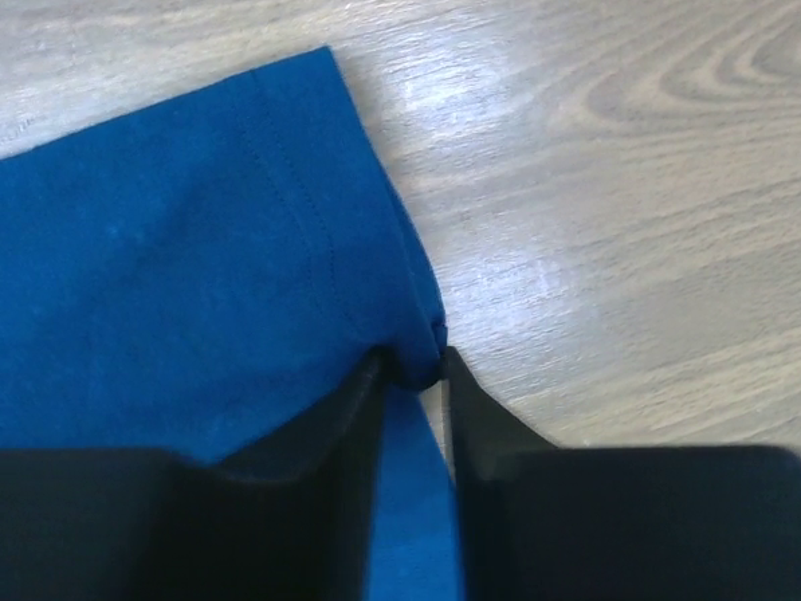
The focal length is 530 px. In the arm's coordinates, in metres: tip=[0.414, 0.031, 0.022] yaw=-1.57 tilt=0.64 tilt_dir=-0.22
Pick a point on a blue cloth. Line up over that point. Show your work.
Blue cloth: pixel (209, 247)
Where the gripper would land: (409, 353)
Offset right in the picture ≈ -0.052 m
Offset up in the picture ≈ 0.034 m
Picture right, in the arm's axes = (cos(yaw), sin(yaw)) = (cos(-1.57), sin(-1.57)) = (0.001, -1.000)
Picture up, in the arm's axes = (-sin(yaw), cos(yaw)) = (1.000, 0.001)
Move = offset right × picture right + offset up × picture up = -0.052 × (0.001, -1.000) + 0.034 × (1.000, 0.001) = (0.034, 0.052) m
Goal = tip + move = (0.414, 0.031) + (0.034, 0.052) = (0.448, 0.083) m
Distance to move = √(0.034² + 0.052²) = 0.062 m
Lined up to begin with (within 0.02 m)? 0.062 ≥ 0.02, so no
